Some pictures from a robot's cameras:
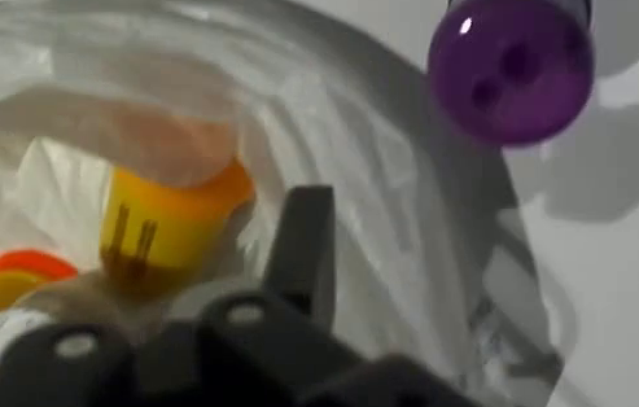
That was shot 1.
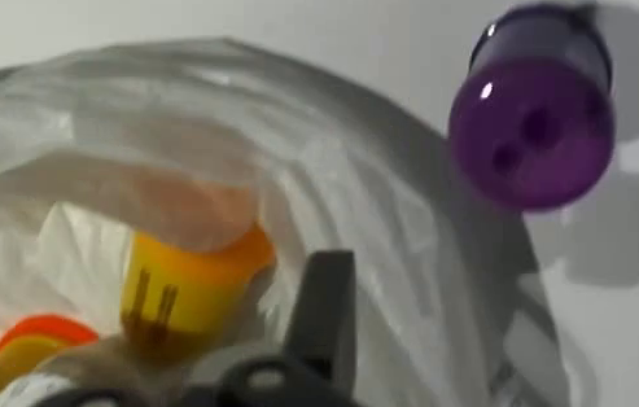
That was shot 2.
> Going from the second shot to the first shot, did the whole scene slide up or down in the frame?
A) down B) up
B)
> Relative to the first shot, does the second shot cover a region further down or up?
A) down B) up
B)
